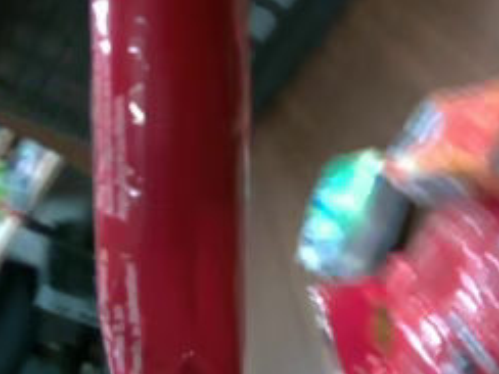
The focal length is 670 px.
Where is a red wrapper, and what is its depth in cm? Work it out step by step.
Position in the image: (170, 115)
Edges: (95, 173), (244, 173)
Size in the image = 244 - 95 = 149 px
Real size ~ 1.4 cm
Distance = focal length * real size / size in the image = 670 * 1.4 / 149 = 6.3 cm
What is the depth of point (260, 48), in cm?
60.0
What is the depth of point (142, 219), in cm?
5.9
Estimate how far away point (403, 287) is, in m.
0.312
